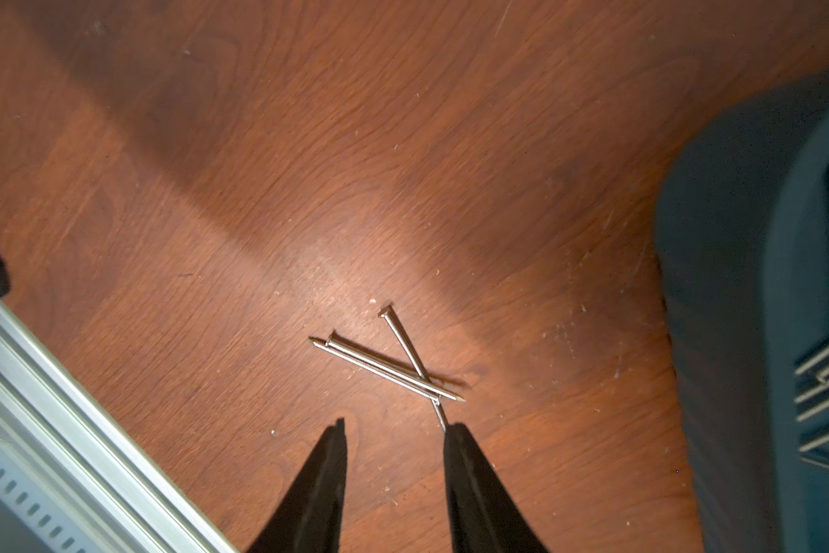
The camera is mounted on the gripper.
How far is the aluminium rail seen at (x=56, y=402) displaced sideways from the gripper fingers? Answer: 0.267 m to the left
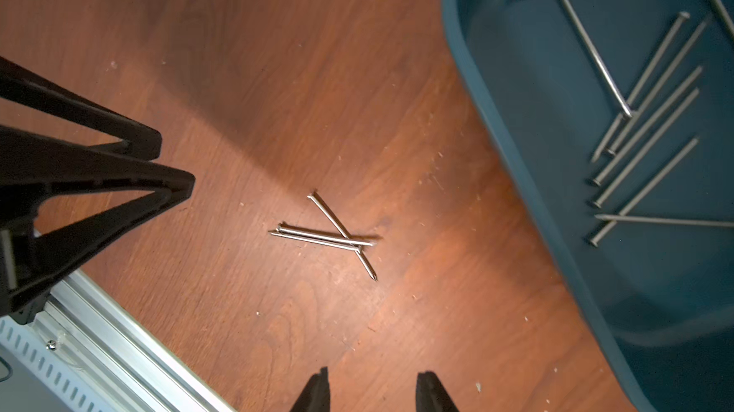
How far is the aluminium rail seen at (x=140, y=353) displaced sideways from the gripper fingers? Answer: 0.218 m to the left
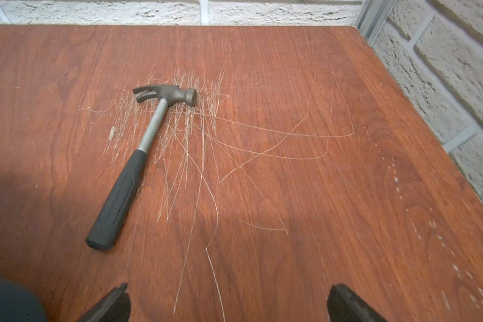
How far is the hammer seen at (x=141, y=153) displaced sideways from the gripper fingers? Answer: 0.078 m to the left
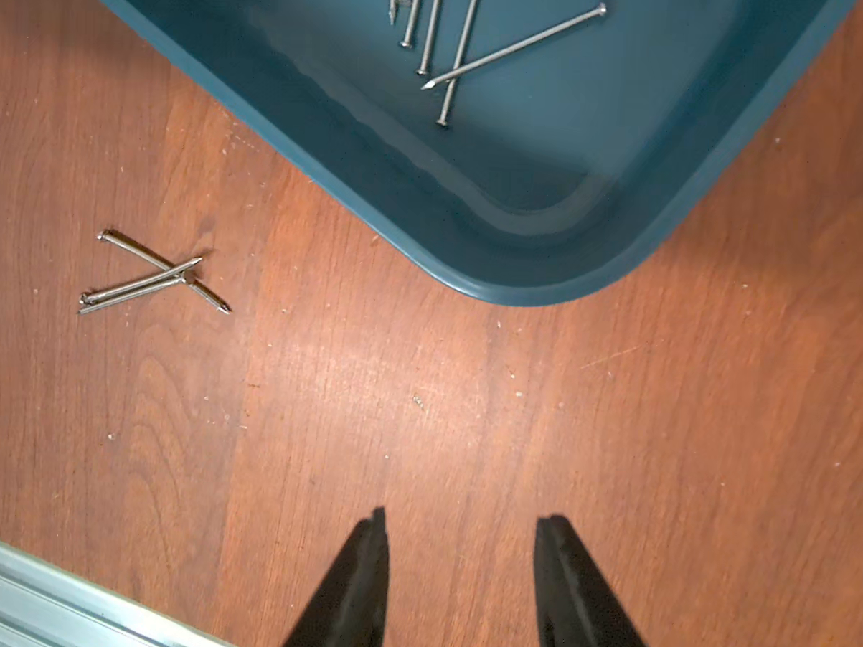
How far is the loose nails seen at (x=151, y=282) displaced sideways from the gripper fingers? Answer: 0.166 m to the left
